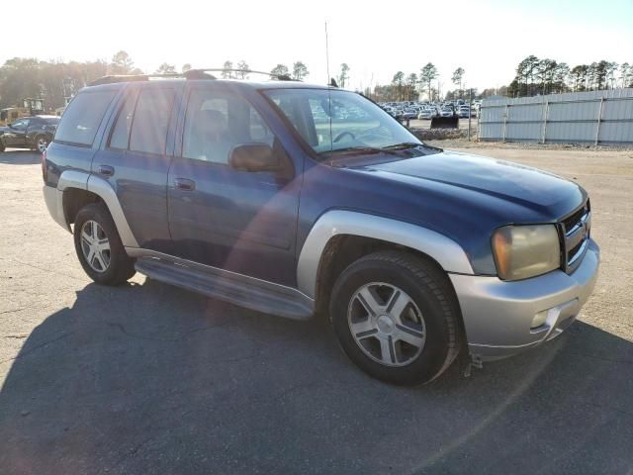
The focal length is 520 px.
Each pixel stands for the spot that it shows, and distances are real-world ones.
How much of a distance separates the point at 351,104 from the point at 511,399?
2.59 m

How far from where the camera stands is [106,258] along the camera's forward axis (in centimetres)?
479

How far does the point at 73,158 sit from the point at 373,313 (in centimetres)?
339

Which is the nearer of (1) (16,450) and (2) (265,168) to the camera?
(1) (16,450)

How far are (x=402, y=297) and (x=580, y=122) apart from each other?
2312 centimetres

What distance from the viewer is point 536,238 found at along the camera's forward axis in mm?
2738

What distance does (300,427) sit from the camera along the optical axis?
268 centimetres

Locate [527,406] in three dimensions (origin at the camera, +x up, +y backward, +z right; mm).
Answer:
(-925, -2844, 1158)

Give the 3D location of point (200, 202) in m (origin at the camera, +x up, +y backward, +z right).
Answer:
(0.25, -3.74, -0.84)

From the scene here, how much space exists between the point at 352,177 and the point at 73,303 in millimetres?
2859

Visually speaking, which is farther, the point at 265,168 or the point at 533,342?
the point at 265,168

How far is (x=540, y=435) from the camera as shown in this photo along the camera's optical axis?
8.47 feet

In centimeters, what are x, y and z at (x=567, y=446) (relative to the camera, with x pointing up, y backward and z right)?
(-101, -249, 120)

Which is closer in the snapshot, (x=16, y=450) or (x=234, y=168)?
(x=16, y=450)

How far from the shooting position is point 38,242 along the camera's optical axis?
21.6ft

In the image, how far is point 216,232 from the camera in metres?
3.70

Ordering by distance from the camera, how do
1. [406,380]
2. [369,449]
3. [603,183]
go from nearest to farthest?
[369,449] < [406,380] < [603,183]

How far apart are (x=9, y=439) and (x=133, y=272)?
2.35 meters

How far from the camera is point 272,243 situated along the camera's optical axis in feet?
11.1

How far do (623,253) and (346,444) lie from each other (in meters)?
4.42

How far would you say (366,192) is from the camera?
300cm

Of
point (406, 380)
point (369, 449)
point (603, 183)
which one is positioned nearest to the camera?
point (369, 449)

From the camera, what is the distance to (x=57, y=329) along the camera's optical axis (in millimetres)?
3953
